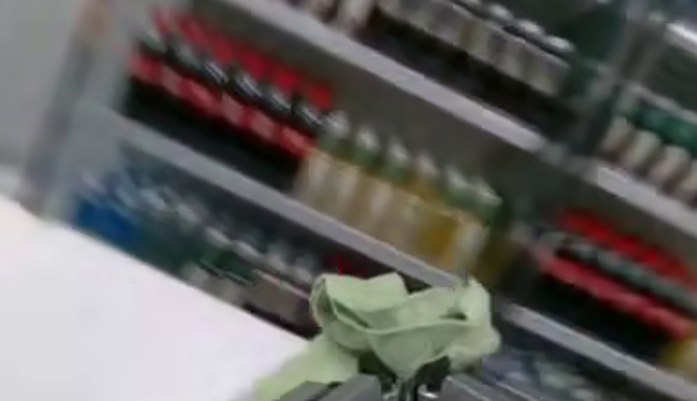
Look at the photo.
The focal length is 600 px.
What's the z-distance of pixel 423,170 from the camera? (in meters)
Approximately 1.323m.
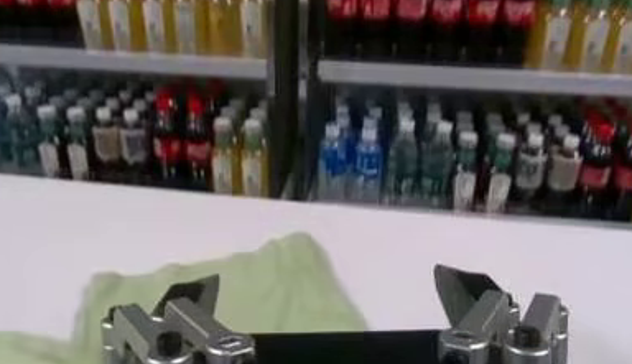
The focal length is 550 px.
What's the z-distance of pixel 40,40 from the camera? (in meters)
Approximately 1.225m.
